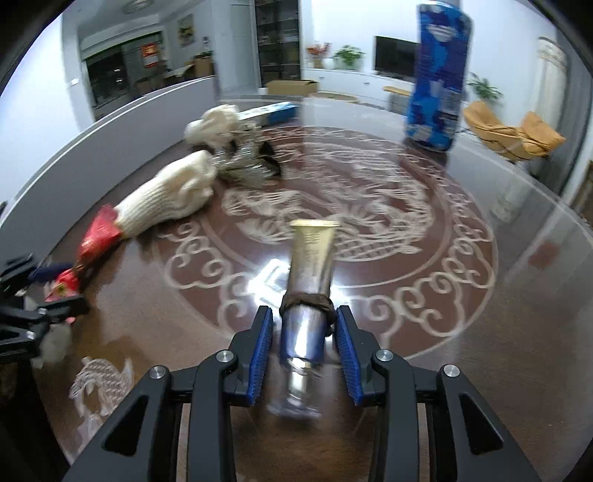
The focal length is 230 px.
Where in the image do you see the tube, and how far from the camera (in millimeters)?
(310, 274), 119 millimeters

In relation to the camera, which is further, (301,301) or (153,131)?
(153,131)

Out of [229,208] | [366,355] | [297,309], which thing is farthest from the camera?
[229,208]

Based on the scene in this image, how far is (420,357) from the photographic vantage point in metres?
0.107

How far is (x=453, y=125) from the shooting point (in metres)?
0.252

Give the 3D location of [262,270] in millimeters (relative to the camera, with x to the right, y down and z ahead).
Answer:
(-26, 17, 155)

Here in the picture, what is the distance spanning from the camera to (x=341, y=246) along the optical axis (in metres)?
0.168

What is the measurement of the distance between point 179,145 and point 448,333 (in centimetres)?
44.8

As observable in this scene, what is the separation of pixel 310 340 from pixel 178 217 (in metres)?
0.170

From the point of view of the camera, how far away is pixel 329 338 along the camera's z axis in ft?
0.395

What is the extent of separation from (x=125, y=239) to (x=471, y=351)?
12.38 inches

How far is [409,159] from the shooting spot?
26.5 centimetres

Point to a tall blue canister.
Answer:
(437,74)

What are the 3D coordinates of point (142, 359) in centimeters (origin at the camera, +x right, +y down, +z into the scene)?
(-10.3, 7.4, 10.7)

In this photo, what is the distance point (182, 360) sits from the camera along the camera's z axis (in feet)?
0.363

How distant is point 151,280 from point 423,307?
0.202 m

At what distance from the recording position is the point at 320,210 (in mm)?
196

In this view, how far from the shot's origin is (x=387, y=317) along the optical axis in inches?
5.01

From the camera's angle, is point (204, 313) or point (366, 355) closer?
point (366, 355)

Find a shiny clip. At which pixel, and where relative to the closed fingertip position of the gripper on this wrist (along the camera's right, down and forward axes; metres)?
(245,163), offset (-0.056, -0.121, 0.087)
